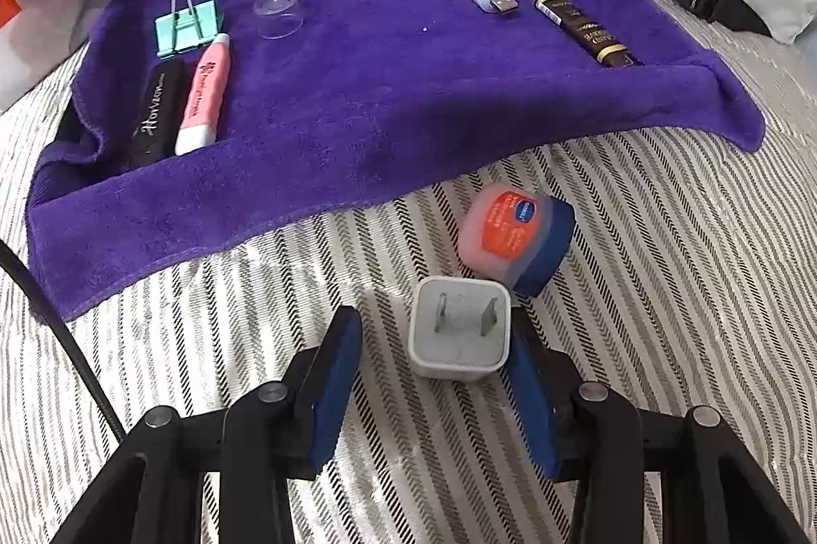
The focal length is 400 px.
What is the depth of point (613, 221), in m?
0.151
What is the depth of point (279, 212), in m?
0.138
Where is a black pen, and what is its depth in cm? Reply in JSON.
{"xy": [157, 115], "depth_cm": 15.2}
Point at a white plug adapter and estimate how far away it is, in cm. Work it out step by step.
Position in the image: (460, 336)
Opposite edges: (454, 380), (465, 278)
Apparent size = sqrt((465 - 454)**2 + (380 - 278)**2) = 103 px
True size ~ 3.0 cm
Distance = focal length * true size / apparent size = 400 * 3.0 / 103 = 11.7 cm
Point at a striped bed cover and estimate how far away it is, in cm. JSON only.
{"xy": [694, 285], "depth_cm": 13.8}
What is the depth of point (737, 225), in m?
0.152
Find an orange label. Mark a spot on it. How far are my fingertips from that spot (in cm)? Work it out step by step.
Where the fingertips would meet: pixel (427, 318), depth ~ 13.1 cm
Orange label: pixel (517, 237), depth ~ 12.5 cm
Ahead = object depth - fingertip depth = 12.5 - 13.1 = -0.6 cm
Right of the fingertips ~ 2.9 cm
Down from the fingertips ~ -2.8 cm
Total distance = sqrt(ahead**2 + right**2 + down**2) = sqrt((-0.6)**2 + 2.9**2 + (-2.8)**2) = 4.1 cm
